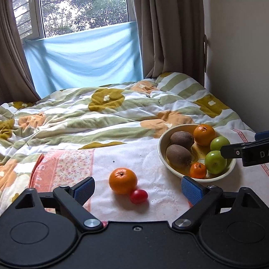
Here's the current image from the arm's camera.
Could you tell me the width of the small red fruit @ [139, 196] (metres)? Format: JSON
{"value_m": 0.036}
